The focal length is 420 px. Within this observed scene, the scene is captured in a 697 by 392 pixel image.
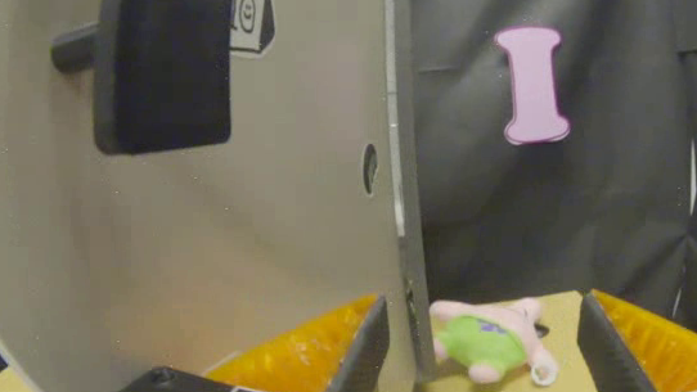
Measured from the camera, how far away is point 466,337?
56.3cm

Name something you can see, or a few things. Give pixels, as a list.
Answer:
- pale grey shoe cabinet door [178, 248]

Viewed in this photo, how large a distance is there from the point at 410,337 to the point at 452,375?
0.23 meters

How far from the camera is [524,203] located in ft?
3.12

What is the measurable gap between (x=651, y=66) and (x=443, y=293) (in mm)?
876

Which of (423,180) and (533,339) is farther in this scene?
(423,180)

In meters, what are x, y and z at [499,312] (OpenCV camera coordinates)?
(0.218, 0.211, 0.593)

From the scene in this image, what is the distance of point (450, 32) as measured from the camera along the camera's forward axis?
2.873ft

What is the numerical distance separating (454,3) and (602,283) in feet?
3.02

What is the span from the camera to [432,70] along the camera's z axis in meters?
0.90

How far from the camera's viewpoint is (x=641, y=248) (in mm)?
914

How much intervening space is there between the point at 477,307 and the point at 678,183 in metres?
0.72

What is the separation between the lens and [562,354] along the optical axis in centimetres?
58.0

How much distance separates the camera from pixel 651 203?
885 mm

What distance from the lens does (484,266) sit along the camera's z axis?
3.309 feet

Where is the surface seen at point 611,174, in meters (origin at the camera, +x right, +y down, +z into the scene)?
(0.646, -0.051, 0.900)

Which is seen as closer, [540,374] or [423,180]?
[540,374]

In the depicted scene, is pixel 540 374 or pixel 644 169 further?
pixel 644 169
